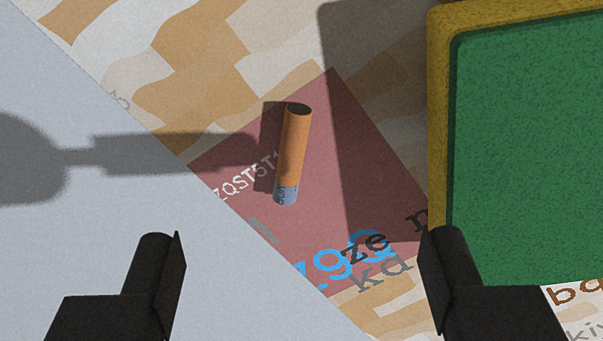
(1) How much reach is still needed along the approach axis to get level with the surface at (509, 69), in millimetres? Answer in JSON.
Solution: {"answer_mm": 25}
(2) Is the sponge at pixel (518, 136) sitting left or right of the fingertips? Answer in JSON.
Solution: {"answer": "right"}
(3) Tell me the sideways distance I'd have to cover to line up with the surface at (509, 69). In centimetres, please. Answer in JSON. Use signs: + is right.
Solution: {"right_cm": 6.2}
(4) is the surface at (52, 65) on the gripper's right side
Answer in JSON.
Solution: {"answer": false}
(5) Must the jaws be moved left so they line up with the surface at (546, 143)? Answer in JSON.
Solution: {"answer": false}
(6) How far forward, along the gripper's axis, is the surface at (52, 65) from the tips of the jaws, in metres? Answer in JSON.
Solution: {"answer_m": 0.059}
